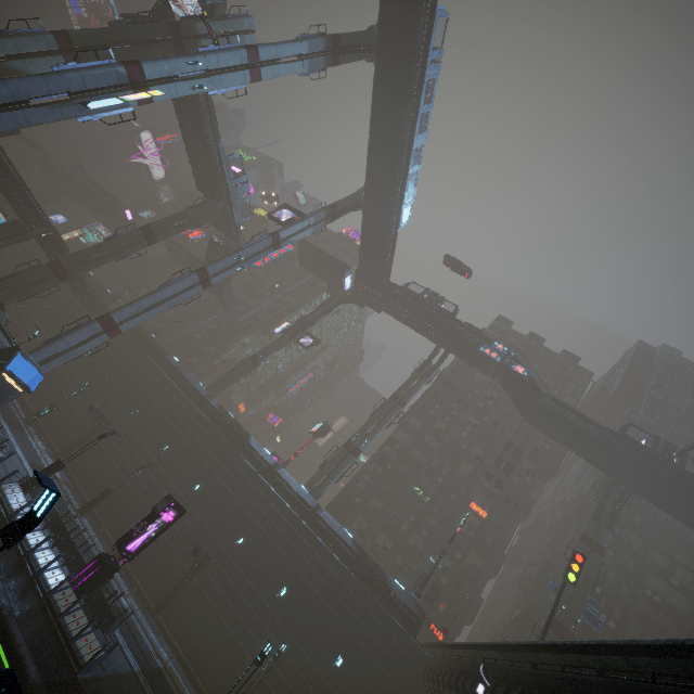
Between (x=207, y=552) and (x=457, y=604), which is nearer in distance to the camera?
(x=207, y=552)

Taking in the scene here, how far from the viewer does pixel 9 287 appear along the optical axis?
102 feet

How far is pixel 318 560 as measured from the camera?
29250 mm

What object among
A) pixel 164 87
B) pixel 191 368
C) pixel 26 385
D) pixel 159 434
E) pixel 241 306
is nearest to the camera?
pixel 26 385

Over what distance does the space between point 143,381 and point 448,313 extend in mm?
38789

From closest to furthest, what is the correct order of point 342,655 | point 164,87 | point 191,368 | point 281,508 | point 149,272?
1. point 164,87
2. point 342,655
3. point 281,508
4. point 191,368
5. point 149,272

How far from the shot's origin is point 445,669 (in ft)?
69.7

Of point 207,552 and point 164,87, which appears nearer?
point 164,87

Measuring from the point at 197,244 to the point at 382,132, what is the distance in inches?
1998

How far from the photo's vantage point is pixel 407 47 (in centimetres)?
3100

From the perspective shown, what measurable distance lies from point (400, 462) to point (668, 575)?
31942mm

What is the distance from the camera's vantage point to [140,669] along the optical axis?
18359mm

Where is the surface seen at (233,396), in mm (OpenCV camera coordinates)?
(-22778, 9918, 69750)

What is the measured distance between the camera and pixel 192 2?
31.0 metres

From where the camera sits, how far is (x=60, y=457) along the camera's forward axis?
3319cm

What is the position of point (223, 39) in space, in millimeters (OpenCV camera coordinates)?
(-11871, -29651, 33469)

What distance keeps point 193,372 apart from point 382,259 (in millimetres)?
34017

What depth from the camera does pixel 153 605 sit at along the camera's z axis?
2673cm

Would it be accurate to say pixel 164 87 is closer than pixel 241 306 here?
Yes

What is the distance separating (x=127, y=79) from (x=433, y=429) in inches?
1893

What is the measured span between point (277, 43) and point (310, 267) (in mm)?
34727

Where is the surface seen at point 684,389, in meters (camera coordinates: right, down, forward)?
(55.30, 7.01, 56.81)

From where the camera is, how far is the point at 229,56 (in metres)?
24.9
